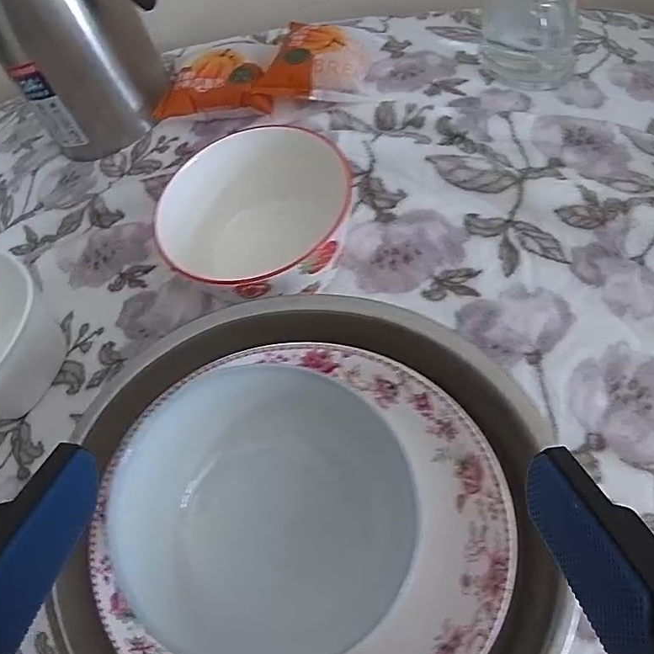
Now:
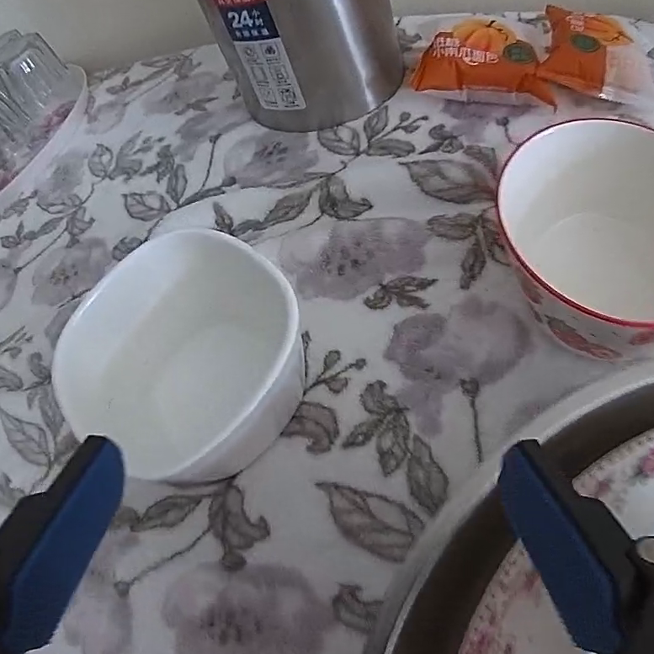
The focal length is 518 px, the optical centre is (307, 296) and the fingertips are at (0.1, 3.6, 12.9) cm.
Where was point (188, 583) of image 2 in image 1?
[0, 492]
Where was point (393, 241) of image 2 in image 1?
[127, 241]
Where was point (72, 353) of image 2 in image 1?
out of view
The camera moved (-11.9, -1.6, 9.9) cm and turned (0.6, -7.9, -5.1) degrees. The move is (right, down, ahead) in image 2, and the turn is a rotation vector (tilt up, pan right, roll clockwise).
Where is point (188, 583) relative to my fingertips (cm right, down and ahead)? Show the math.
Match in image 1: (0, 492)
Lens distortion: large, but it has little effect on this depth
Without the rotation = (0, 492) rotated by (-0.6, 7.9, 5.1) degrees = (74, 461)
Shift in y = 461 - 583 = -122 px
Pixels from centre = 461 - 296 = 165 px
Depth = (focal length * move down - pixels from centre * move ahead) / shift = (518 * (-1.6) - 165 * 9.9) / (-122) = (-828.8 - 1633.5) / (-122) = -2462.3 / (-122) = 20.2 cm
Right of the camera ~ -5.3 cm
Down from the camera ~ 12.9 cm
From the fingertips = (right, down, depth) - fingertips = (-5.3, 12.9, 20.2) - (0.1, 3.6, 12.9) = (-5.4, 9.3, 7.3) cm
Between the fingers? no
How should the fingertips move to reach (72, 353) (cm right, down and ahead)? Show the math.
Match in image 1: out of view, so can't triangulate
Estimated depth ~ 22.5 cm
Right of the camera ~ -11.0 cm
Down from the camera ~ 2.7 cm
From the fingertips = (right, down, depth) - fingertips = (-11.0, 2.7, 22.5) - (0.1, 3.6, 12.9) = (-11.1, -0.9, 9.6) cm
Between the fingers? no
